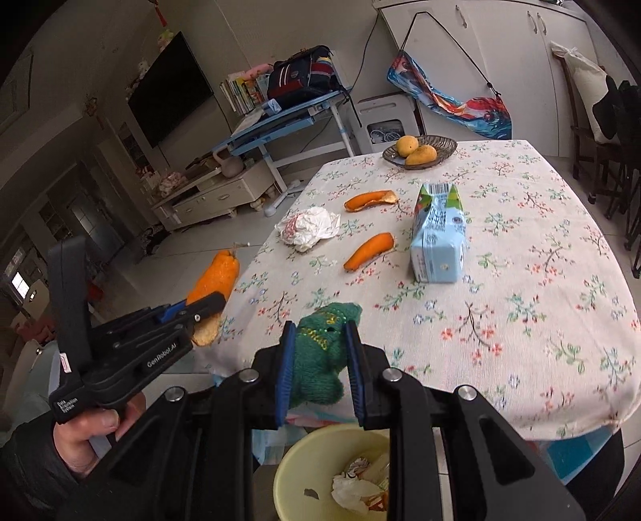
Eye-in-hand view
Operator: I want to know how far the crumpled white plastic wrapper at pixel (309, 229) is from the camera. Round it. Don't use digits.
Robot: Thirty-two centimetres.
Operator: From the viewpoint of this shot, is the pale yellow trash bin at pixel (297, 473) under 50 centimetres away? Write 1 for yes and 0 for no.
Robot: 1
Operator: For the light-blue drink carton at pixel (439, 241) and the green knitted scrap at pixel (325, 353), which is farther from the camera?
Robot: The light-blue drink carton.
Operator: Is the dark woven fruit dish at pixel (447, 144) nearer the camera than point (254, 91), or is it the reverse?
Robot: The dark woven fruit dish at pixel (447, 144).
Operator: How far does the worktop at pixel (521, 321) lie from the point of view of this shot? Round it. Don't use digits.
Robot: Fifteen centimetres.
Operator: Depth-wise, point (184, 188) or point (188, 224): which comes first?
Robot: Point (184, 188).
